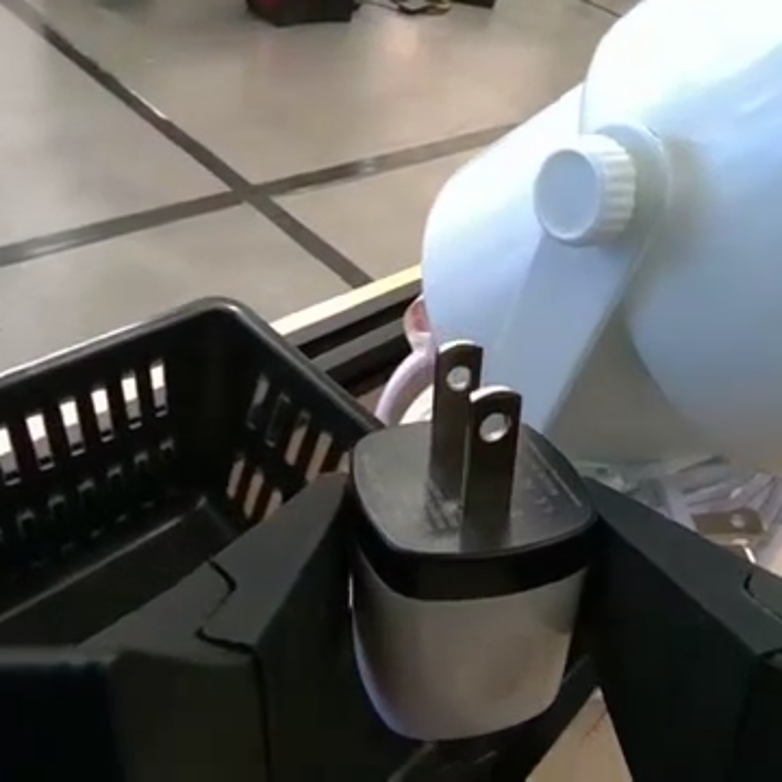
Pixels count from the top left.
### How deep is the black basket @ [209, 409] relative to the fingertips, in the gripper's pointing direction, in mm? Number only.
68

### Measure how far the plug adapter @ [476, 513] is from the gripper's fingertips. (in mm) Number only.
21

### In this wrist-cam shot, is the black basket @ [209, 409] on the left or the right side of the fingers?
left

